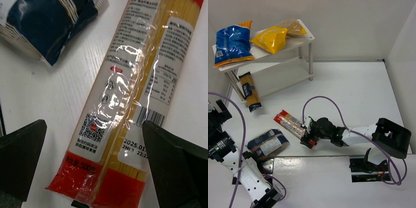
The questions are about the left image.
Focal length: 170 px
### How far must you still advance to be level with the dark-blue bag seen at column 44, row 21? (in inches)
3.2 in

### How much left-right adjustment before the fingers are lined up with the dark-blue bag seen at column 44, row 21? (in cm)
left: 4.8 cm

